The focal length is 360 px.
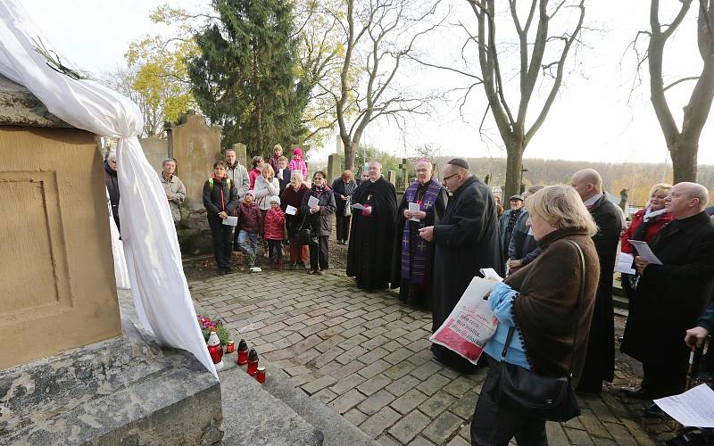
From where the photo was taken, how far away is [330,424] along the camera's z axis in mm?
2590

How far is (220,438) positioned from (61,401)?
739 mm

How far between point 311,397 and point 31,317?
203cm

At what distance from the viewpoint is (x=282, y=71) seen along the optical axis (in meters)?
14.9

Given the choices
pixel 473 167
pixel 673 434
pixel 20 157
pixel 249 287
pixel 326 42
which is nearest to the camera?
pixel 20 157

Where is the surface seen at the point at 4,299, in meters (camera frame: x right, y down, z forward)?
(-1.62, 0.35, 1.65)

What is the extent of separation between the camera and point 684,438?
2123 millimetres

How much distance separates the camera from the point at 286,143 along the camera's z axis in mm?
16422

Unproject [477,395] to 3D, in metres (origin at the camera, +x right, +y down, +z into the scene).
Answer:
(1.04, 1.50, 3.11)

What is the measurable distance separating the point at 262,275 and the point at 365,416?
411 cm

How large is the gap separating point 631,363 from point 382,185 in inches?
155

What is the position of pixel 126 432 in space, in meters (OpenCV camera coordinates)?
(-0.99, 0.90, 1.55)

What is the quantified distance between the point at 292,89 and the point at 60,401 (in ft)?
51.6

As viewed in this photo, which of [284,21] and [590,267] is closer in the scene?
[590,267]

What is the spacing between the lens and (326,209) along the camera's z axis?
6.66m

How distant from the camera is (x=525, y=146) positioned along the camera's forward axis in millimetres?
9141

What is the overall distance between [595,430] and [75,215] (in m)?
3.70

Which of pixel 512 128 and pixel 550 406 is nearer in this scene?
pixel 550 406

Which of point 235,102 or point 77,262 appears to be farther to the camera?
point 235,102

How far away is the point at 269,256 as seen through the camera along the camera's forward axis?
23.4ft

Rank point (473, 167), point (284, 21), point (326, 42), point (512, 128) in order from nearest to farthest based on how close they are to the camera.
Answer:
point (512, 128) → point (284, 21) → point (326, 42) → point (473, 167)

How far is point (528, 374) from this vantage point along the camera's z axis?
182cm

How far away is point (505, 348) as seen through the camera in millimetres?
1913
